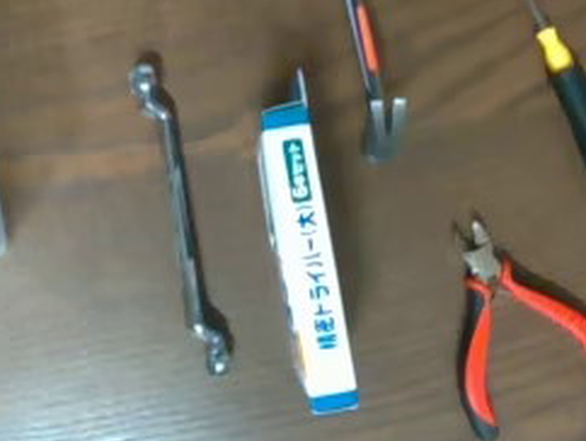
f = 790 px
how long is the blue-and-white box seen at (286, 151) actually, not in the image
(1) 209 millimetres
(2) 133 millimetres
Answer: 2
